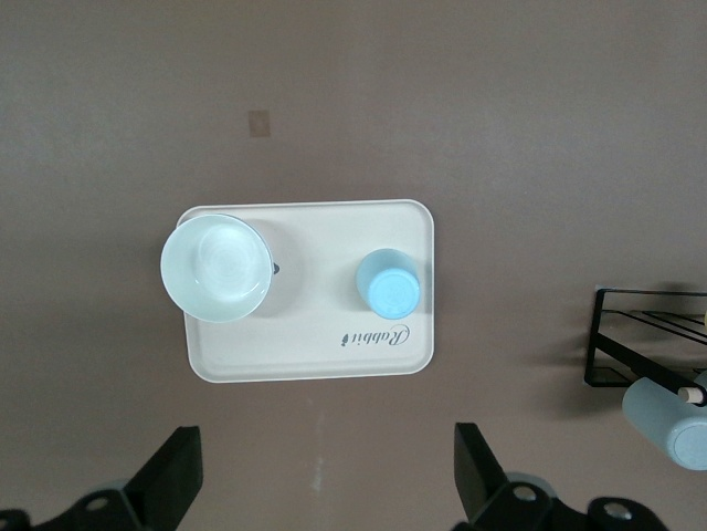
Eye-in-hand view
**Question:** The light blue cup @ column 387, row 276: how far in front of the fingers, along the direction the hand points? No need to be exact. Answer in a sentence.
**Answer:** The approach-axis offset between the TCP and the light blue cup @ column 387, row 276 is 0.28 metres.

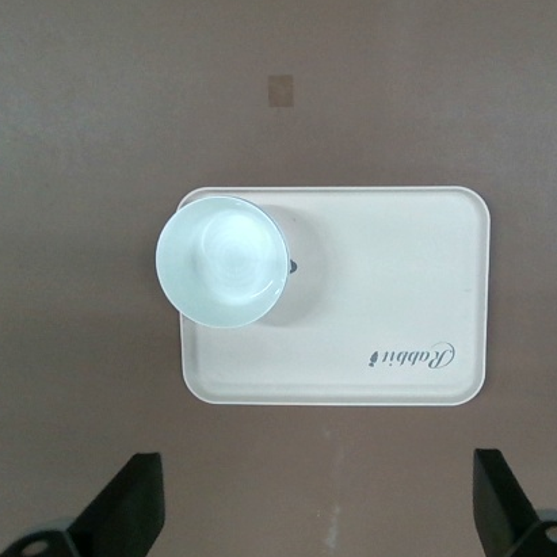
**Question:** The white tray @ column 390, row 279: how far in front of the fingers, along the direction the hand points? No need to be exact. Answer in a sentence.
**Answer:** The approach-axis offset between the TCP and the white tray is 0.36 metres.

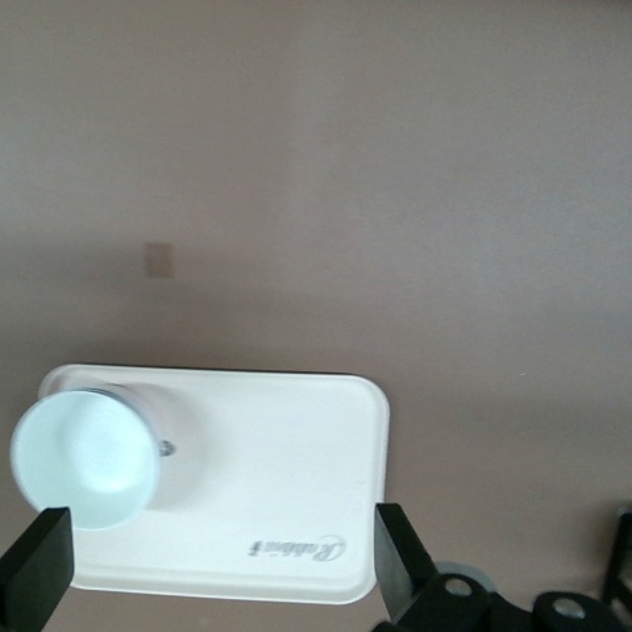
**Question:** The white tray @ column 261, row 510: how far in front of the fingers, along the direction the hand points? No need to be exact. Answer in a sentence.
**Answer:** The approach-axis offset between the TCP and the white tray is 0.29 metres.

